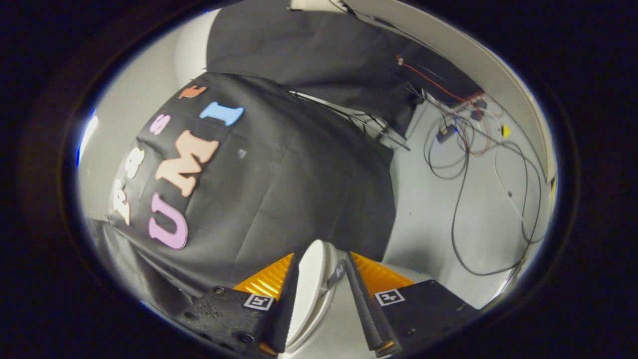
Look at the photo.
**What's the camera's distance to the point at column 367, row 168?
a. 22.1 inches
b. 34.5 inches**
b.

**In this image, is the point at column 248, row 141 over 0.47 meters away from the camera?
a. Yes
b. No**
a.

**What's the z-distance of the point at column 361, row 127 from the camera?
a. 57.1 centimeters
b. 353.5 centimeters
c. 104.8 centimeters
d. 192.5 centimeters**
c.

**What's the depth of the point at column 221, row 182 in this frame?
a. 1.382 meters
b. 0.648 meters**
b.

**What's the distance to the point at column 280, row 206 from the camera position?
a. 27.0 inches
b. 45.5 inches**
a.

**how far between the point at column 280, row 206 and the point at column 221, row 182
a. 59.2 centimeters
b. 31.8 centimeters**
b.

